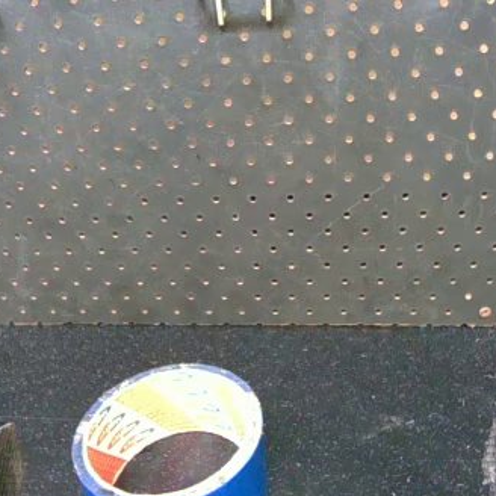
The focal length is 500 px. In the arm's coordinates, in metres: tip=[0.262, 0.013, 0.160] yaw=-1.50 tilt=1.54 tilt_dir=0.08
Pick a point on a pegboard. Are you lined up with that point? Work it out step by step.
Pegboard: at (399, 161)
Where the gripper would land if lowered vertically: below the image
Gap right in the image: about 0.086 m
Gap up in the image: about 0.243 m
Image right, in the arm's axes = (cos(yaw), sin(yaw)) = (cos(-1.50), sin(-1.50)) = (0.071, -0.997)
Image up, in the arm's axes = (-sin(yaw), cos(yaw)) = (0.997, 0.071)
Move = gap right * image right + gap up * image up = 0.086 * (0.071, -0.997) + 0.243 * (0.997, 0.071) = (0.248, -0.068) m
Goal = tip + move = (0.262, 0.013) + (0.248, -0.068) = (0.510, -0.055) m
Length of the move = sqrt(0.248^2 + (-0.068)^2) = 0.257 m
Lined up (within 0.02 m)? 0.257 >= 0.02, so no
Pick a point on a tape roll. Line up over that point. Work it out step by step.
Tape roll: at (168, 440)
Where the gripper would land if lowered vertically: below the image
Gap right in the image: about -0.063 m
Gap up in the image: about 0.136 m
Image right, in the arm's axes = (cos(yaw), sin(yaw)) = (cos(-1.50), sin(-1.50)) = (0.071, -0.997)
Image up, in the arm's axes = (-sin(yaw), cos(yaw)) = (0.997, 0.071)
Move = gap right * image right + gap up * image up = -0.063 * (0.071, -0.997) + 0.136 * (0.997, 0.071) = (0.131, 0.072) m
Goal = tip + move = (0.262, 0.013) + (0.131, 0.072) = (0.393, 0.085) m
Length of the move = sqrt(0.131^2 + 0.072^2) = 0.149 m
Lined up before the move (within 0.02 m)? 0.149 >= 0.02, so no
